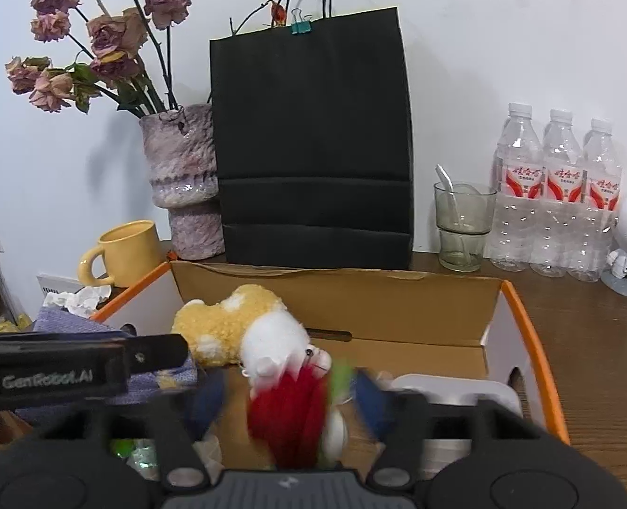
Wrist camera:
[request] Between pixel x=462, y=41 and pixel x=83, y=172, what's closest to the camera? Tell me briefly.
[reply] Comparing pixel x=462, y=41 and pixel x=83, y=172, the smaller distance from the camera belongs to pixel x=462, y=41.
[request] Depth reading at pixel x=301, y=178? Tell me briefly.
[reply] The camera is separated from pixel x=301, y=178 by 42.3 cm.
[request] dist pixel x=536, y=213 to pixel x=72, y=277? Tell me briefly.
[reply] Taking depth into account, pixel x=536, y=213 and pixel x=72, y=277 are 116.1 cm apart.
[request] How far into the scene is pixel x=412, y=218, counting from the camera? Tell me briefly.
[reply] The estimated depth of pixel x=412, y=218 from the camera is 40.5 cm.
[request] Give me the direct distance from pixel x=412, y=218 to pixel x=99, y=93. Tell me briefly.
[reply] The distance of pixel x=412, y=218 from pixel x=99, y=93 is about 48.6 cm.
[request] Let me know the depth of pixel x=72, y=277. Tell me briefly.
[reply] From the lens, pixel x=72, y=277 is about 90.0 cm away.
